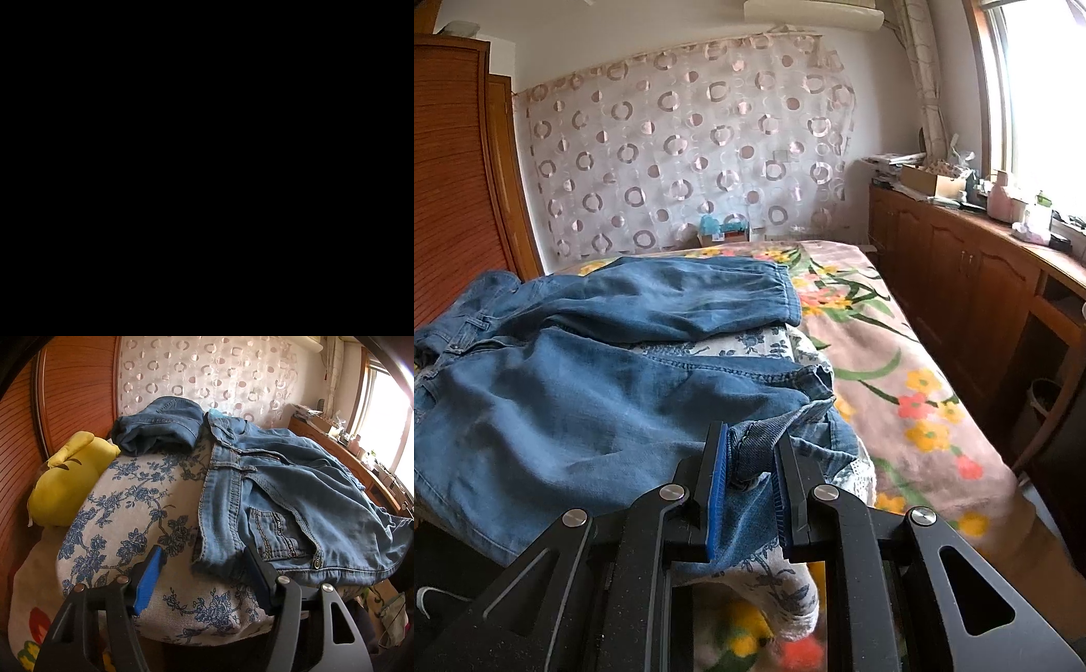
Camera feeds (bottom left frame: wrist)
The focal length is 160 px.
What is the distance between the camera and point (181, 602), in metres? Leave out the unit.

0.097

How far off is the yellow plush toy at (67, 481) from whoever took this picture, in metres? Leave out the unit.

0.276

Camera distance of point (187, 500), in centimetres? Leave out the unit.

17.1

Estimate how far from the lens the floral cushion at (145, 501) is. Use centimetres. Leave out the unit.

16.3

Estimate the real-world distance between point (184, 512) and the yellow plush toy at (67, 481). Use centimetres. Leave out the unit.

33.7

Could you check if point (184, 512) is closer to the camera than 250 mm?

Yes.

